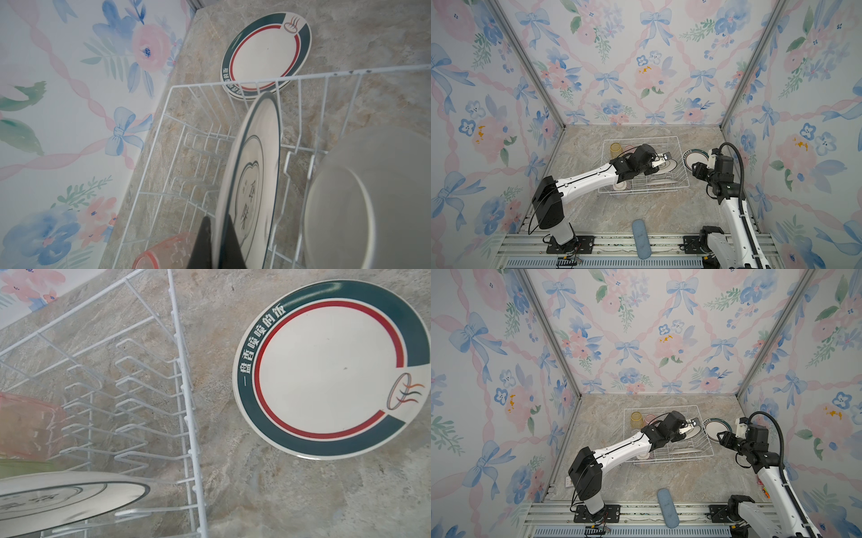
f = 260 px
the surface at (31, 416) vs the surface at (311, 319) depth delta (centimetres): 6.7
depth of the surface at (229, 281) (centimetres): 38.2
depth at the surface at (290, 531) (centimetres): 25.1
